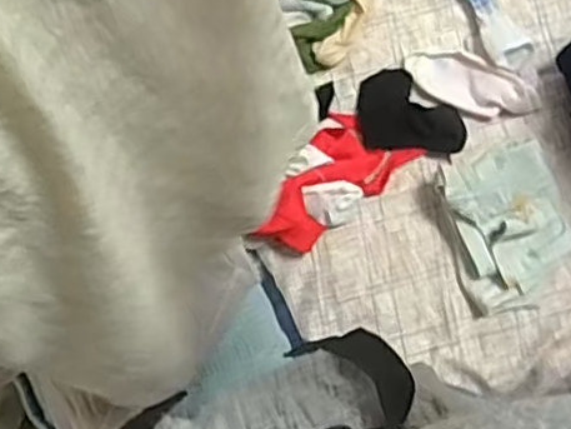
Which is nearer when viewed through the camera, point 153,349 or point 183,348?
point 153,349

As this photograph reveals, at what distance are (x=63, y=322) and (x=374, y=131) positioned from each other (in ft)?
1.716

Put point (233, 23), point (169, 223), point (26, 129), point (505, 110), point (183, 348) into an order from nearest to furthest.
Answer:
point (26, 129) → point (233, 23) → point (169, 223) → point (183, 348) → point (505, 110)

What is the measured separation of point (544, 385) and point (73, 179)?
2.341 feet

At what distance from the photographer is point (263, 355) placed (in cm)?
73.1

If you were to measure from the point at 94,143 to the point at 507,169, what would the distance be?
0.567m

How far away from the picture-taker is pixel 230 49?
1.340 feet

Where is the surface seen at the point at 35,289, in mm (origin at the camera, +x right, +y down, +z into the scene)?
(-120, 36, 385)

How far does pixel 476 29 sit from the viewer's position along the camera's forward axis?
34.54 inches

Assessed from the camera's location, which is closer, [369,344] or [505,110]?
[369,344]

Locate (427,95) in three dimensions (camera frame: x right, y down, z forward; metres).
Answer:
(0.159, -0.133, 0.875)

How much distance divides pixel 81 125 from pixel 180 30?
6.1cm

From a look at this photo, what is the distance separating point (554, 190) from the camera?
84.1 cm

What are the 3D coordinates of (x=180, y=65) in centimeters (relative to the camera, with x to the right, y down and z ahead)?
(-4.8, -6.9, 36.4)

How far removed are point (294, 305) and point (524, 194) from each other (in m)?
0.272

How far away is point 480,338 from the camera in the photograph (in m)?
0.867

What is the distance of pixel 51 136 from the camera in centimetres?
28.5

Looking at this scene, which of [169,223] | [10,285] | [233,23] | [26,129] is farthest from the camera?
[169,223]

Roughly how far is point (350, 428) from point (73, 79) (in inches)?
7.86

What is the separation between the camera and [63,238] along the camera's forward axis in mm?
344

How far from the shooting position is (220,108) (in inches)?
16.77

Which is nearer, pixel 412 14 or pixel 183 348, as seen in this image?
pixel 183 348

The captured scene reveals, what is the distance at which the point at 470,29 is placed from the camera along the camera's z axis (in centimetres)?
88.2
